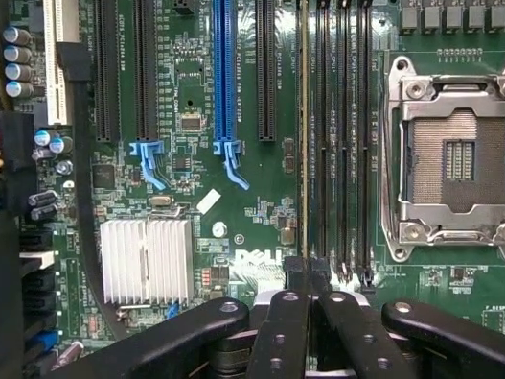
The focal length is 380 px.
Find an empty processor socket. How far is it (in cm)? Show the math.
Position in the image: (463, 158)
Edge pixels: (459, 75), (459, 244)
Apparent size = 244 - 75 = 169 px
True size: about 8.3 cm
Depth = focal length * true size / apparent size = 380 * 8.3 / 169 = 18.7 cm
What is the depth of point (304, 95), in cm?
18.4
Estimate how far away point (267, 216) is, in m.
0.195
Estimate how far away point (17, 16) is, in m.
0.195
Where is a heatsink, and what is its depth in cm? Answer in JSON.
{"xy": [148, 261], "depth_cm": 19.0}
